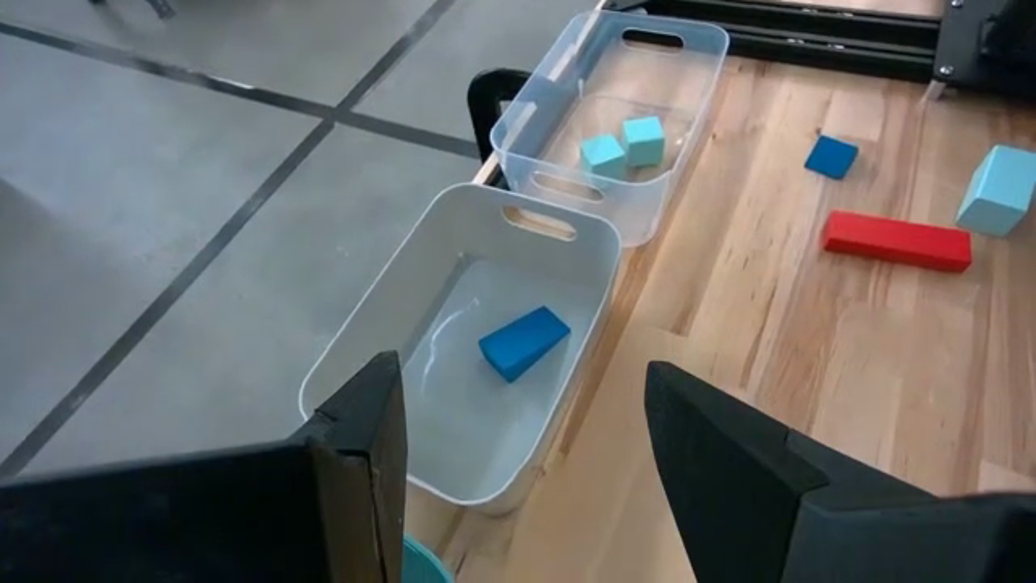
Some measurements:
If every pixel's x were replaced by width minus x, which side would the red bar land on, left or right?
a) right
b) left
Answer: b)
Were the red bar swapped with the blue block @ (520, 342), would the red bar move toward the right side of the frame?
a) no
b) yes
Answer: a)
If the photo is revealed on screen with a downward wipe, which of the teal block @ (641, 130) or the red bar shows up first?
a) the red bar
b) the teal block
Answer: b)
